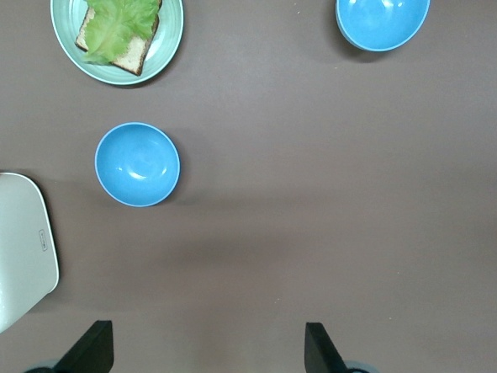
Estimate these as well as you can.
Horizontal move in the image needed to bring the blue bowl seen at (136, 160) to the toaster: left.
The vertical direction in the picture that takes the blue bowl seen at (136, 160) to the toaster is down.
